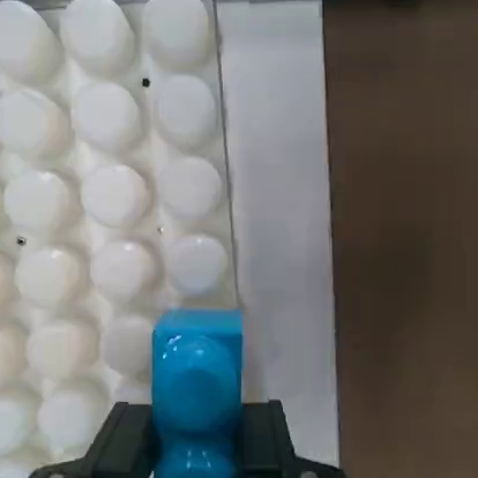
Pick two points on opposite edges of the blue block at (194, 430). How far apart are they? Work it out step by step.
True size ~ 2.3 cm
Opposite edges: (156, 430), (235, 432)
Size in pixels = sqrt((235 - 156)**2 + (432 - 430)**2) = 79 px
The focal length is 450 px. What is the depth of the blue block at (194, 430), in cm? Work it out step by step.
Depth = focal length * true size / size in pixels = 450 * 2.3 / 79 = 13.1 cm
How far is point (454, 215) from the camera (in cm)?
21.5
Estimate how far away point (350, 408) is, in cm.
22.7
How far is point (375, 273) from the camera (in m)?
0.22
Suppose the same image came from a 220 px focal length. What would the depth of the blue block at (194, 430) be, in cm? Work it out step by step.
Depth = focal length * true size / size in pixels = 220 * 2.3 / 79 = 6.4 cm
